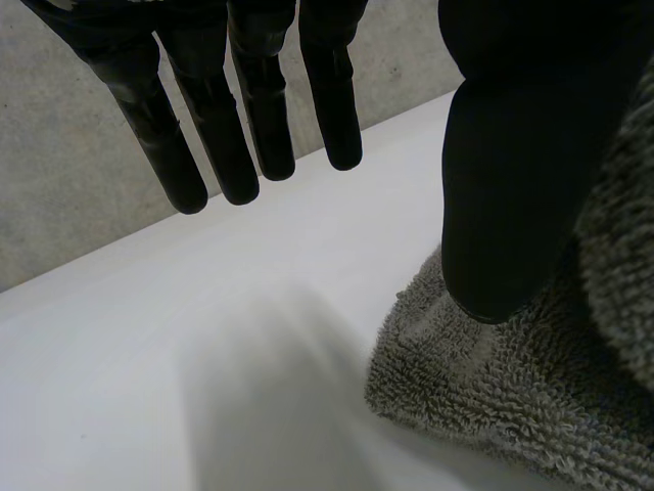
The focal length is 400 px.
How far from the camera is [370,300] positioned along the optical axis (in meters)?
0.261

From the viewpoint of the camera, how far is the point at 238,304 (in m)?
0.315

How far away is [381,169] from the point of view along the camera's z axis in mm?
497

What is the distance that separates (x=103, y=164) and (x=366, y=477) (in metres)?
0.587

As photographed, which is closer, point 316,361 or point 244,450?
point 244,450

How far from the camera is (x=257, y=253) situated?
394 millimetres

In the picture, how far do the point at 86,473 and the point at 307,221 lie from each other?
0.928 feet

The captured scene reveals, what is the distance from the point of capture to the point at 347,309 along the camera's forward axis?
0.853 ft

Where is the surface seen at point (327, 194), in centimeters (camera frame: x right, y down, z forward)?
(-0.1, -6.4, 47.9)

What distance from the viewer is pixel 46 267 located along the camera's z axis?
589 mm

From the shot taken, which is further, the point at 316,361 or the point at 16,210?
the point at 16,210

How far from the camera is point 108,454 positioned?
213 mm

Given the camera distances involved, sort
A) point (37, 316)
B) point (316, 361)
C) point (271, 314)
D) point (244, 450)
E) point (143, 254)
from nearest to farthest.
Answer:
point (244, 450) < point (316, 361) < point (271, 314) < point (37, 316) < point (143, 254)

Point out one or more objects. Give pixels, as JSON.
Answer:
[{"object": "towel", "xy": [480, 400]}]

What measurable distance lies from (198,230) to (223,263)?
0.478 feet

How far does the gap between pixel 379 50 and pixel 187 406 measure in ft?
2.195

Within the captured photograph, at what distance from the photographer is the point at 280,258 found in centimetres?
36.6

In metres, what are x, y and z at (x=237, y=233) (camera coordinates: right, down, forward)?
(-0.104, -0.018, 0.462)
